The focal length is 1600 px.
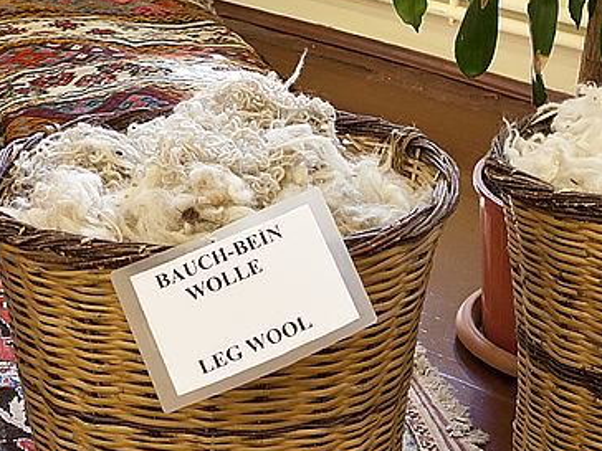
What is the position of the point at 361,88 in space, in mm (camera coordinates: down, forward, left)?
(-308, 3609, -135)

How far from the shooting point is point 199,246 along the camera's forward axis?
1.39m

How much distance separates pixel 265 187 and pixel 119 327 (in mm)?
200

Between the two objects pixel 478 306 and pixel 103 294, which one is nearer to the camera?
pixel 103 294

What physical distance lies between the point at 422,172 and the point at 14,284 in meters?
0.46

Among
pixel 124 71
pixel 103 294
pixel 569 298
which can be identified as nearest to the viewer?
pixel 103 294

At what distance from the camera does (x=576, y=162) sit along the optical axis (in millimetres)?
1664

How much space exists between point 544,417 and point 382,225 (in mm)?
376

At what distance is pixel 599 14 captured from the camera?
2068 mm

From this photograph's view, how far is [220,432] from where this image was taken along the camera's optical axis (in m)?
1.47

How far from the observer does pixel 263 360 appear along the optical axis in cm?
139

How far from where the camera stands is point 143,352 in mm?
1396

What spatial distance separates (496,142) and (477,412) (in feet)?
1.75

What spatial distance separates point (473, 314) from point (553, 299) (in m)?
0.71

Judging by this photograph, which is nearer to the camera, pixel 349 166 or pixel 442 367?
pixel 349 166

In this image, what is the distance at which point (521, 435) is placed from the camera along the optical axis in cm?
182

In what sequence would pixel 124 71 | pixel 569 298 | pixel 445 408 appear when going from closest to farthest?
pixel 569 298, pixel 445 408, pixel 124 71

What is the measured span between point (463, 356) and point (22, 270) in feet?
3.33

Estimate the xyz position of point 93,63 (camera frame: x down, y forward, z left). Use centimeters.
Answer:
(-32, 317, 41)

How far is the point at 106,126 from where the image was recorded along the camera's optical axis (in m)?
1.81

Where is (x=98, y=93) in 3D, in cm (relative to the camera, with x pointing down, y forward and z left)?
(-25, 298, 38)

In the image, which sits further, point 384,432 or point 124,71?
point 124,71

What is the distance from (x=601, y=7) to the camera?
2038 millimetres
